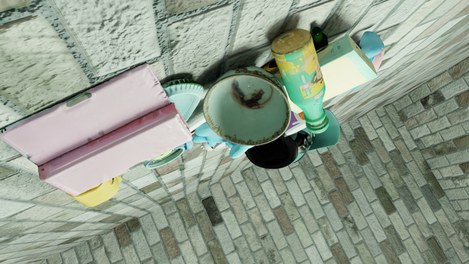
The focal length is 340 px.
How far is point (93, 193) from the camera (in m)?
0.81
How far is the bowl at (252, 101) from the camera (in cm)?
63.2
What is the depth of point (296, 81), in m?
0.57
